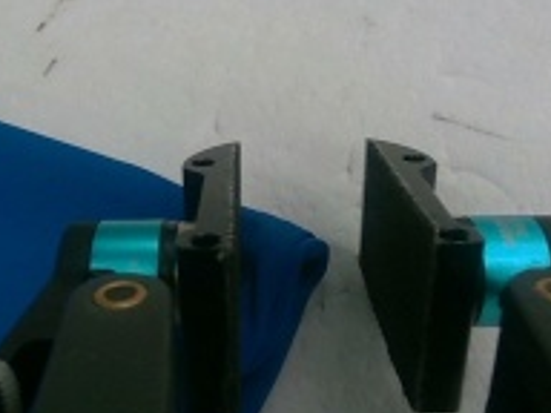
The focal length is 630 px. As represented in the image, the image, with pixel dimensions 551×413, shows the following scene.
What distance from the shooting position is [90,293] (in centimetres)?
6.8

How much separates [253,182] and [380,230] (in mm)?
36

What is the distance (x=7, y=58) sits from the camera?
0.14 metres

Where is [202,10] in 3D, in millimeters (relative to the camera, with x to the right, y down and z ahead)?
(-17, -44, 139)

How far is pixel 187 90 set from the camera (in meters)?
0.13

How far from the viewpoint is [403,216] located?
0.08 m

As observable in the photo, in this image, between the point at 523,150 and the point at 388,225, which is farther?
the point at 523,150

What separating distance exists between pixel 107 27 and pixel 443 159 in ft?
0.26

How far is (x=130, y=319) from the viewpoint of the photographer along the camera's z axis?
2.53 inches

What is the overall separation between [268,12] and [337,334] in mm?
72

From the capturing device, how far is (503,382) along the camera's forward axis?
0.07m

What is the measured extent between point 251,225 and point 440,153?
0.04 metres

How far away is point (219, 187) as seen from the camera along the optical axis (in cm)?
8.6

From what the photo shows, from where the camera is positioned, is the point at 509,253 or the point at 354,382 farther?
the point at 354,382

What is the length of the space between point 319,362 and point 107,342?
0.05 meters

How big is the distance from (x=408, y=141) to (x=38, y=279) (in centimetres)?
7.1

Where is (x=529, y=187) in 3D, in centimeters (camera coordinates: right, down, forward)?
(4.5, -0.3, 11.4)

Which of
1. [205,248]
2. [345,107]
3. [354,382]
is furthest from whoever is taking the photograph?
[345,107]

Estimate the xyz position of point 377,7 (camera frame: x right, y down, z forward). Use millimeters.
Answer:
(22, -43, 134)

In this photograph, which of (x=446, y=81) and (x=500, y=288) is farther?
(x=446, y=81)

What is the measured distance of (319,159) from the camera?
0.395 feet

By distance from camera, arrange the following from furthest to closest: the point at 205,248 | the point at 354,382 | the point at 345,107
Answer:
the point at 345,107
the point at 354,382
the point at 205,248

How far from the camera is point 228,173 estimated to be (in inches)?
3.52
